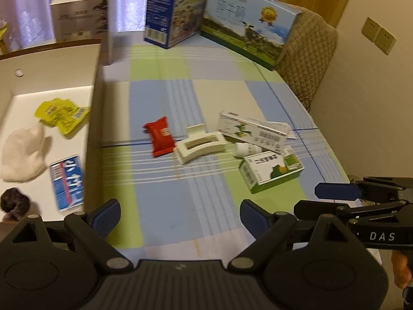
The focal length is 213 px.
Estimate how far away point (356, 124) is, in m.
0.690
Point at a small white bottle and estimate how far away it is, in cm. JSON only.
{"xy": [244, 149], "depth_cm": 35.4}
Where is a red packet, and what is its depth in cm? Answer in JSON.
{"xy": [160, 136], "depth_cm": 34.9}
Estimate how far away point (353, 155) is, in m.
0.715
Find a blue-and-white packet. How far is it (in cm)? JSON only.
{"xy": [67, 182], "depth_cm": 26.0}
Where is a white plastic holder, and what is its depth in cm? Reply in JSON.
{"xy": [200, 147], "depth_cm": 34.0}
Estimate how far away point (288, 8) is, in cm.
44.5
